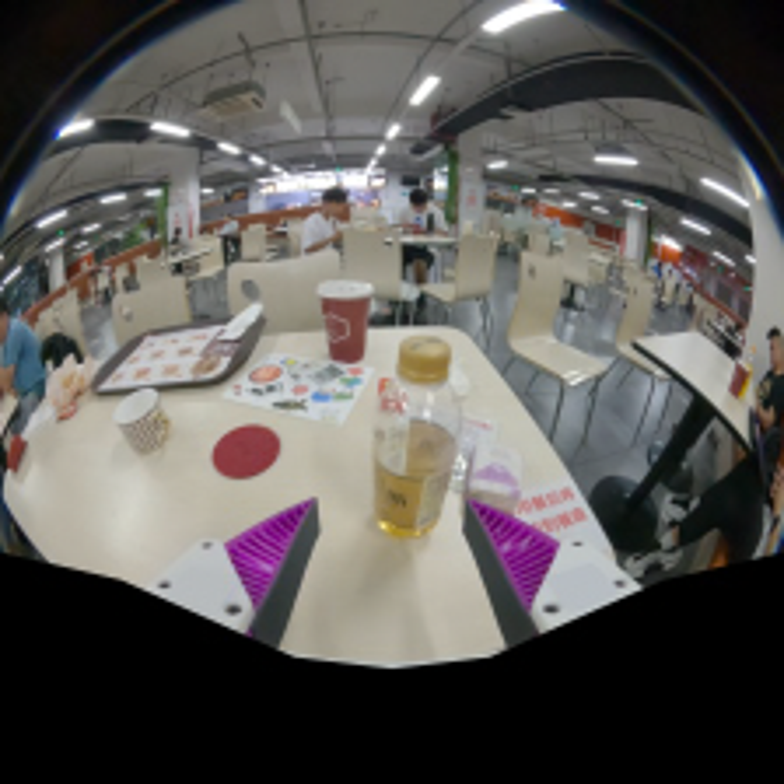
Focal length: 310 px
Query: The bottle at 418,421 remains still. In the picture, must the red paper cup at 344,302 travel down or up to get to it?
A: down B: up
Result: A
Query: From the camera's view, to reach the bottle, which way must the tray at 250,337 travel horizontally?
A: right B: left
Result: A
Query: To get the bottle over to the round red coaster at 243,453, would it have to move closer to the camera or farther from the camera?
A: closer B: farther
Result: B
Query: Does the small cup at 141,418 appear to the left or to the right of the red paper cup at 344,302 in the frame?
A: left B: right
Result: A
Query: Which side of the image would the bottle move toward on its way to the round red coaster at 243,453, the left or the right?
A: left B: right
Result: A
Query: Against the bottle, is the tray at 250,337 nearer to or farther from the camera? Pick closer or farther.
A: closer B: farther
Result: B
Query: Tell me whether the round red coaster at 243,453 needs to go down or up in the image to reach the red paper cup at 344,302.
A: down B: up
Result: B
